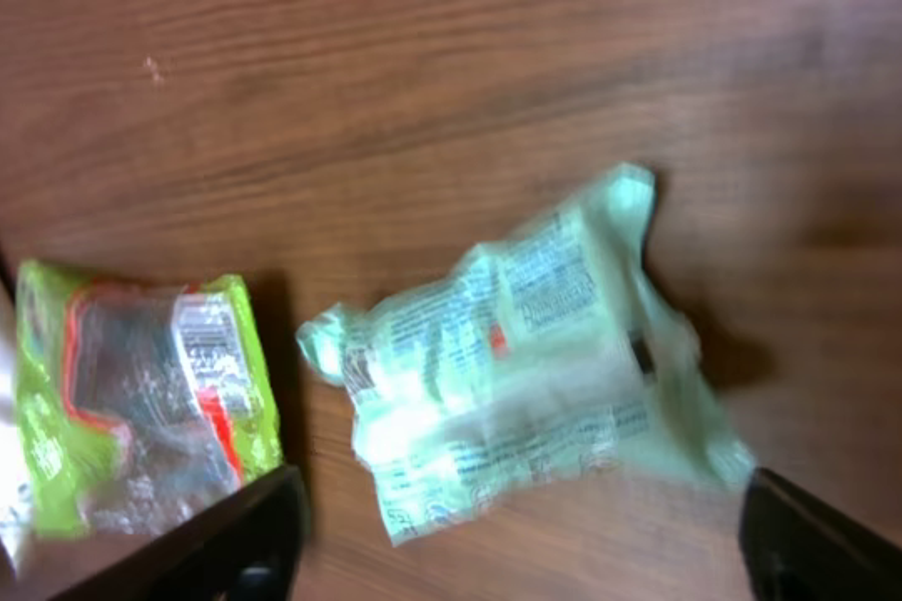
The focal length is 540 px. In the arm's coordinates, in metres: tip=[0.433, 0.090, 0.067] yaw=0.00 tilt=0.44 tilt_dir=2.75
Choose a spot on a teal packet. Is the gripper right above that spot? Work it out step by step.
Teal packet: pixel (515, 369)
Where the gripper would land: (595, 389)
Error right in the image ≈ -0.021 m
Error up in the image ≈ 0.002 m
Image right, in the arm's axes = (cos(yaw), sin(yaw)) = (cos(0.00), sin(0.00)) = (1.000, 0.000)
Image up, in the arm's axes = (-sin(yaw), cos(yaw)) = (0.000, 1.000)
Move = error right · image right + error up · image up = -0.021 · (1.000, 0.000) + 0.002 · (0.000, 1.000) = (-0.021, 0.002) m
Target = tip + move = (0.433, 0.090) + (-0.021, 0.002) = (0.412, 0.092) m
Length of the move = √((-0.021)² + 0.002²) = 0.021 m
Lined up (within 0.02 m)? 0.021 ≥ 0.02, so no
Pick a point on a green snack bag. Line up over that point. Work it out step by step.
Green snack bag: pixel (147, 418)
Where the gripper would land: (595, 389)
Error right in the image ≈ -0.190 m
Error up in the image ≈ -0.049 m
Image right, in the arm's axes = (cos(yaw), sin(yaw)) = (cos(0.00), sin(0.00)) = (1.000, 0.000)
Image up, in the arm's axes = (-sin(yaw), cos(yaw)) = (0.000, 1.000)
Move = error right · image right + error up · image up = -0.190 · (1.000, 0.000) + (-0.049) · (0.000, 1.000) = (-0.190, -0.049) m
Target = tip + move = (0.433, 0.090) + (-0.190, -0.049) = (0.243, 0.041) m
Length of the move = √((-0.190)² + (-0.049)²) = 0.196 m
Lined up already (within 0.02 m)? 0.196 ≥ 0.02, so no
